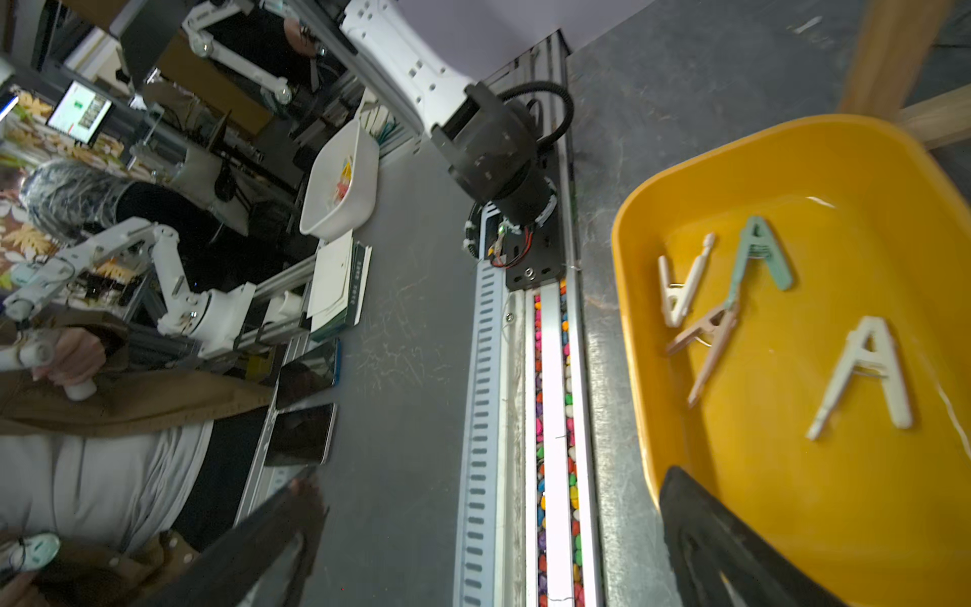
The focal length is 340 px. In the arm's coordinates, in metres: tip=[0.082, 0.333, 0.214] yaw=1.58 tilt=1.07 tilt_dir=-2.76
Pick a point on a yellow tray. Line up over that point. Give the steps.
Yellow tray: pixel (857, 502)
Going straight down, the gripper lands at: (649, 493)
Error right in the picture ≈ 0.107 m
Error up in the picture ≈ -0.004 m
Picture right, in the arm's axes = (cos(yaw), sin(yaw)) = (cos(1.58), sin(1.58)) = (-0.009, 1.000)
Picture up, in the arm's axes = (-sin(yaw), cos(yaw)) = (-1.000, -0.009)
Move = error right × picture right + error up × picture up = 0.107 × (-0.009, 1.000) + (-0.004) × (-1.000, -0.009) = (0.003, 0.107) m
New position = tip + move = (0.082, 0.333) + (0.003, 0.107) = (0.085, 0.440) m
Distance to move = √(0.003² + 0.107²) = 0.107 m
Lined up already (within 0.02 m)? 0.107 ≥ 0.02, so no
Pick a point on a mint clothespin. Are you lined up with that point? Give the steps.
Mint clothespin: pixel (760, 245)
Going straight down, the gripper lands at: (649, 493)
Error right in the picture ≈ 0.110 m
Error up in the picture ≈ 0.150 m
Picture right, in the arm's axes = (cos(yaw), sin(yaw)) = (cos(1.58), sin(1.58)) = (-0.009, 1.000)
Picture up, in the arm's axes = (-sin(yaw), cos(yaw)) = (-1.000, -0.009)
Move = error right × picture right + error up × picture up = 0.110 × (-0.009, 1.000) + 0.150 × (-1.000, -0.009) = (-0.151, 0.109) m
New position = tip + move = (0.082, 0.333) + (-0.151, 0.109) = (-0.069, 0.442) m
Distance to move = √((-0.151)² + 0.109²) = 0.186 m
Lined up (within 0.02 m)? 0.186 ≥ 0.02, so no
